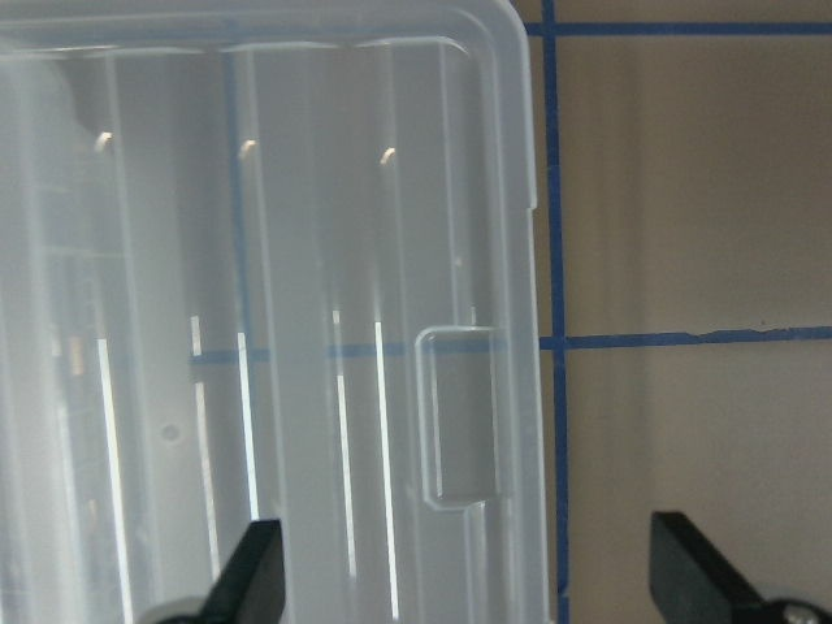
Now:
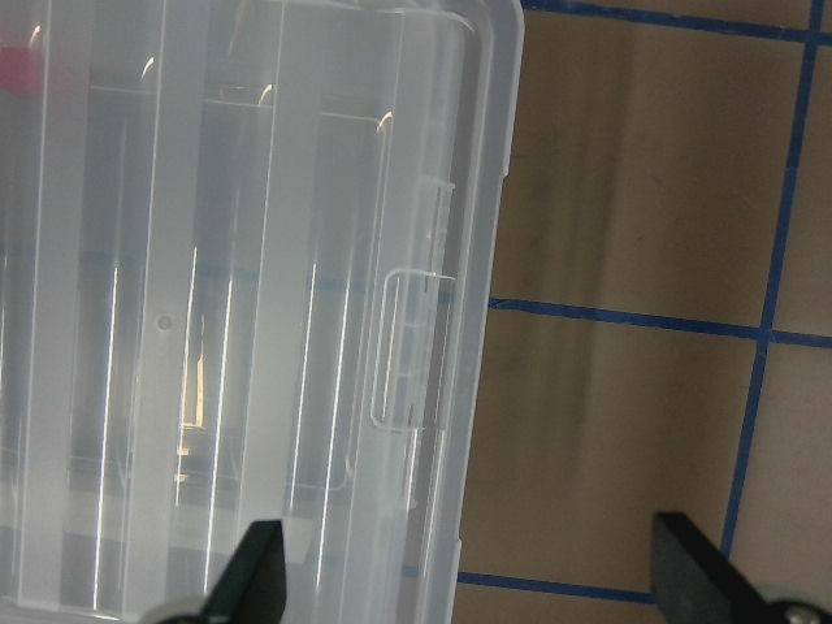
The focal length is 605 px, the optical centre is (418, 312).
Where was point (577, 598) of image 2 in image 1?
out of view
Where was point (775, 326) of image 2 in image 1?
[567, 333]
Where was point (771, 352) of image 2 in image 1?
[569, 361]
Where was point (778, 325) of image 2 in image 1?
[570, 331]
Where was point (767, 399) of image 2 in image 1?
[574, 411]
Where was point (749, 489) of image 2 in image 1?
[574, 509]
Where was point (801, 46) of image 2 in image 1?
[540, 37]
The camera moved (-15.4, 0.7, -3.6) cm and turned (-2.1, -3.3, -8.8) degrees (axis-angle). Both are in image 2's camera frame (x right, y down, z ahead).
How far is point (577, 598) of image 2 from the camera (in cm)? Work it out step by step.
Same point in image 1: out of view, so can't triangulate
Depth ≈ 52.4 cm
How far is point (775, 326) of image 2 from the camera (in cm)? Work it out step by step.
Same point in image 1: (567, 333)
Lens distortion: small
Corrected for the turn = (567, 333) rotated by (2.1, 3.3, 8.8) degrees = (601, 337)
Shift in x = 601 - 775 = -174 px
Pixels from centre = 601 - 418 = 183 px
Depth = (focal length × move right - pixels from centre × move ahead) / shift = (605 × (-15.4) - 183 × (-3.6)) / (-174) = (-9317 - (-658.8)) / (-174) = -8658.2 / (-174) = 49.8 cm
